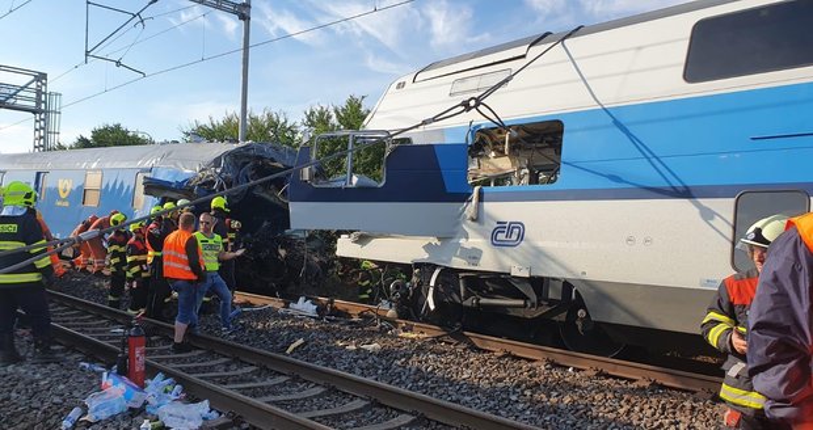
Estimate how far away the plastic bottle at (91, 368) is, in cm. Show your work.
Opposite edges: (78, 363), (107, 371)
Real span ≈ 31.0 cm
Span in pixels = √((107 - 78)² + (371 - 363)²) = 30 px
Focal length ≈ 610 px
Distance from the camera = focal length · real span / span in pixels = 610 · 31.0 / 30 = 630.3 cm
